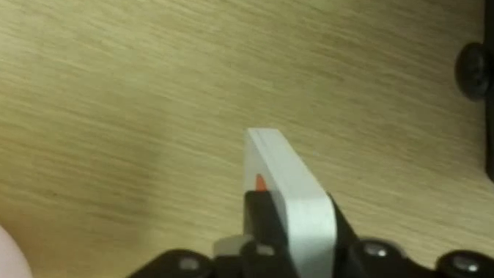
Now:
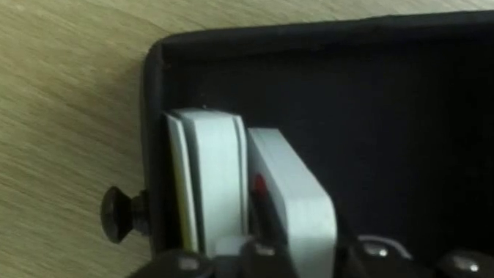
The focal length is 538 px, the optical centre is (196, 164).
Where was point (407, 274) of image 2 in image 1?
on the gripper
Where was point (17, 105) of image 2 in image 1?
out of view
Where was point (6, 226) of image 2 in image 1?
[326, 96]
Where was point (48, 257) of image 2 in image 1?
[367, 124]
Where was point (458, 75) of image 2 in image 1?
out of view
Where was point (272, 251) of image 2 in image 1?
on the gripper
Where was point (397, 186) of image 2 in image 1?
out of view
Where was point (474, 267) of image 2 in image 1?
on the gripper
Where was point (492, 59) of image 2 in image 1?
out of view
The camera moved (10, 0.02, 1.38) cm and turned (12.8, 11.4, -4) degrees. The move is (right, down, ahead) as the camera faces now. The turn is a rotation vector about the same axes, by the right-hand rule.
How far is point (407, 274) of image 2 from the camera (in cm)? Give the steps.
Same point in image 1: it moves with the camera, so can't triangulate
Depth ≈ 11.6 cm
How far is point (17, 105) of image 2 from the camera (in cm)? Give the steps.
Same point in image 1: out of view, so can't triangulate
Depth ≈ 24.8 cm
